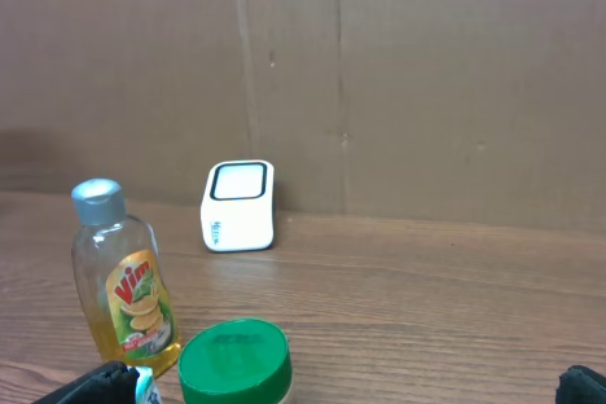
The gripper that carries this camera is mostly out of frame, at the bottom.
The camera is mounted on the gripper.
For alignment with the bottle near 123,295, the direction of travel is left.
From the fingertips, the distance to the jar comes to 7 inches.
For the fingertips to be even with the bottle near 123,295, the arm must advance 7 inches.
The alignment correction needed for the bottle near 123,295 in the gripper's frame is 7 inches to the left and 4 inches down.
